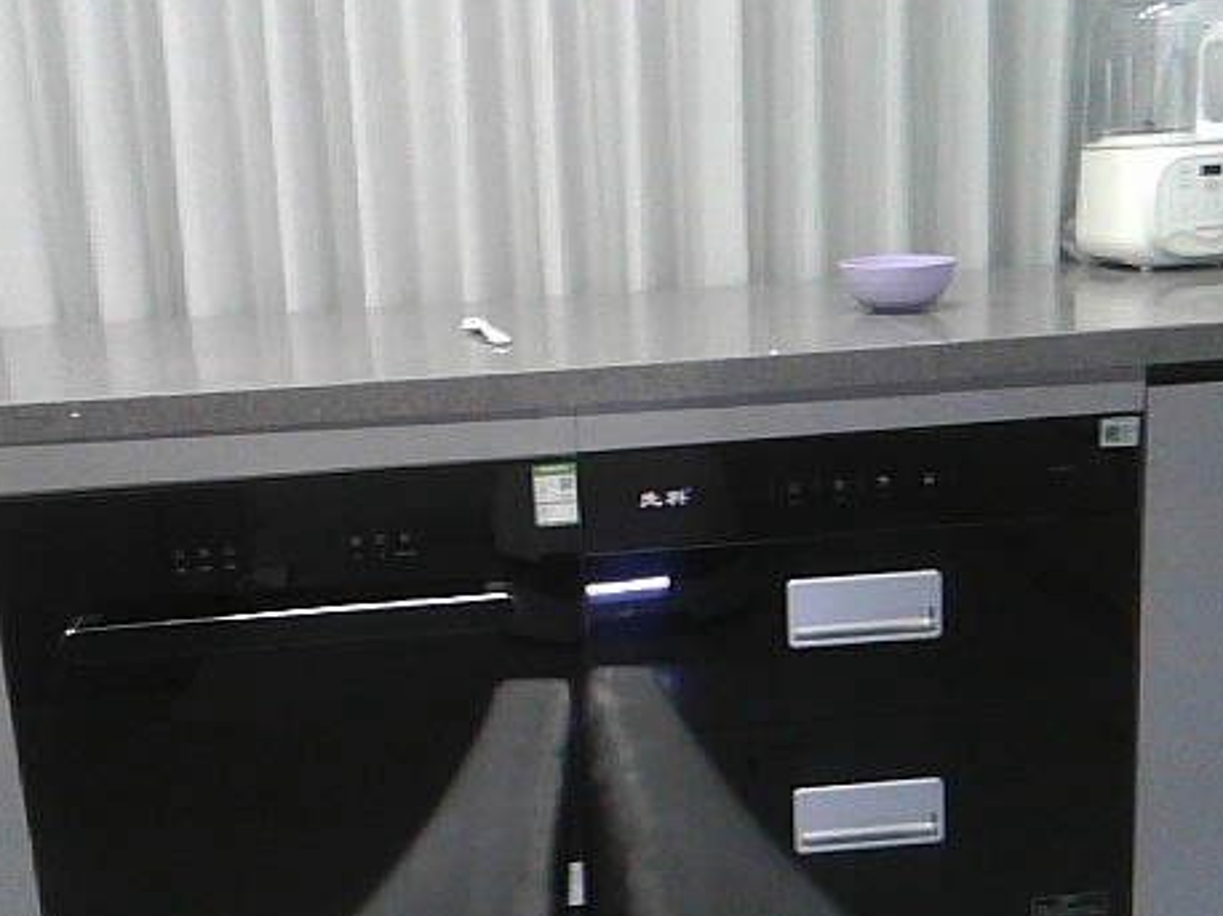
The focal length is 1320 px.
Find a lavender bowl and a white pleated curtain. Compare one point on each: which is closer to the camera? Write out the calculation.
Lavender bowl: pixel (898, 281), depth ≈ 149.9 cm
White pleated curtain: pixel (415, 62), depth ≈ 186.4 cm
Comparison: 149.9 < 186.4
Closer: lavender bowl
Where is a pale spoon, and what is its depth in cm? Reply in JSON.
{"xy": [487, 327], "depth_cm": 154.1}
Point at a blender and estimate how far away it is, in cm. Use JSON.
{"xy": [1165, 126], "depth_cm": 181.4}
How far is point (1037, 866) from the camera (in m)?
1.467
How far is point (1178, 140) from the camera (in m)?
1.743
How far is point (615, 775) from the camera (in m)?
0.097
